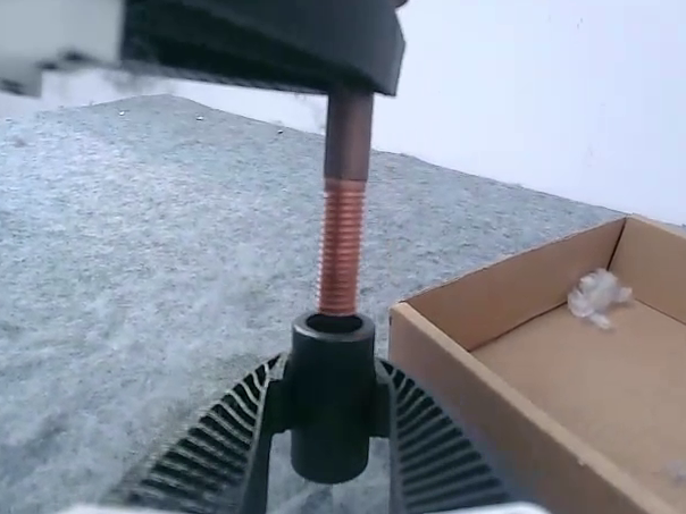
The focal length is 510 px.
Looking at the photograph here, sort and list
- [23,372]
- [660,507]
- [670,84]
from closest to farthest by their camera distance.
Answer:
[660,507]
[23,372]
[670,84]

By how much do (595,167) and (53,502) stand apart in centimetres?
39.5

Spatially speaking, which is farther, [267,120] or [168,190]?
[267,120]

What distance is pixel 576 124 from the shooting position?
38.9 centimetres

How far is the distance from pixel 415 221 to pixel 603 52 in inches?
7.25

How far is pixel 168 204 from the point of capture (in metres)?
0.34

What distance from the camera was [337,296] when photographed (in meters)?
0.10

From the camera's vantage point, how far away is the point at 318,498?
14.6 cm

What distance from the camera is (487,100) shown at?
0.42 m

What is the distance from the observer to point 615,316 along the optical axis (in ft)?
0.77

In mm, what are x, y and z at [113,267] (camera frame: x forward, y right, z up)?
(261, -114, -5)

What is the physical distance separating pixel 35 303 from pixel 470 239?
236 mm

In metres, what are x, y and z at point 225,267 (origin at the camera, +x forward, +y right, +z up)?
(0.265, -0.060, -0.005)

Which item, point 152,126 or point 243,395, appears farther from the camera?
point 152,126

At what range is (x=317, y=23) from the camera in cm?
6.9

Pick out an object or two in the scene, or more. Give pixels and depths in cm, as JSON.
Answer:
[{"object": "black sleeve", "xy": [329, 386], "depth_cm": 10.5}]

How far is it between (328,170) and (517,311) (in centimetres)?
15.1

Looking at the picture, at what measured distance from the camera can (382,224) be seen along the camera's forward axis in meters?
0.34
